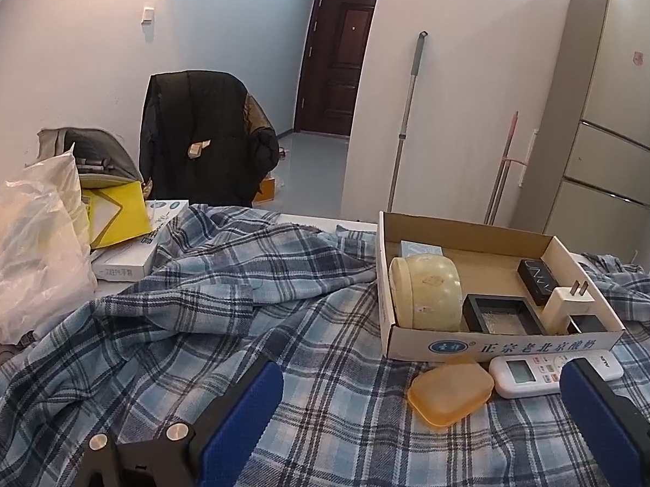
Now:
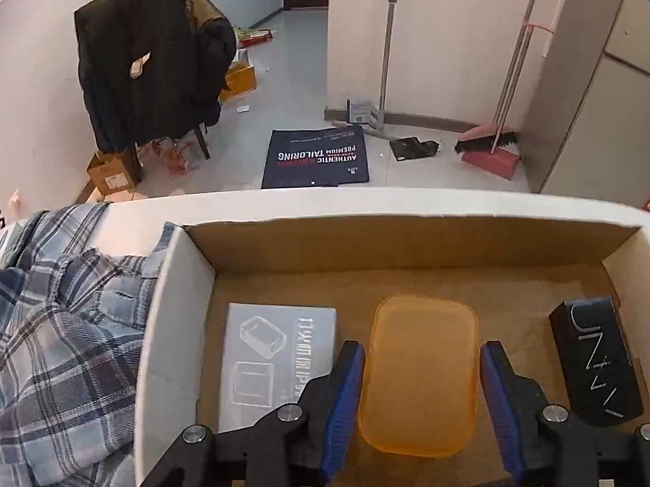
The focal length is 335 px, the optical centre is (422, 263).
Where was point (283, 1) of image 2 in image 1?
[294, 122]
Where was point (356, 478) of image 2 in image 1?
hidden
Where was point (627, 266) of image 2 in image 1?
[551, 255]
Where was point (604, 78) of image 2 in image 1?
[564, 198]
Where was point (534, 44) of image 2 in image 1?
[511, 176]
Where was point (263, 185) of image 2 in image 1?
hidden
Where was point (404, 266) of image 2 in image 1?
[458, 248]
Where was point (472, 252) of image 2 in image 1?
[484, 244]
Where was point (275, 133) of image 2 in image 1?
hidden
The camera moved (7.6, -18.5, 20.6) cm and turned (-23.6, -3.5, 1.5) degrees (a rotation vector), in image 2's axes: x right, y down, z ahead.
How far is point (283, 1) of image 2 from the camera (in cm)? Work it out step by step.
Same point in image 1: (294, 122)
Lens distortion: too large to triangulate
Depth by eye ≈ 273.4 cm
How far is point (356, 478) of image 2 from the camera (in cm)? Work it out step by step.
Same point in image 1: hidden, so can't triangulate
Depth by eye ≈ 11.2 cm
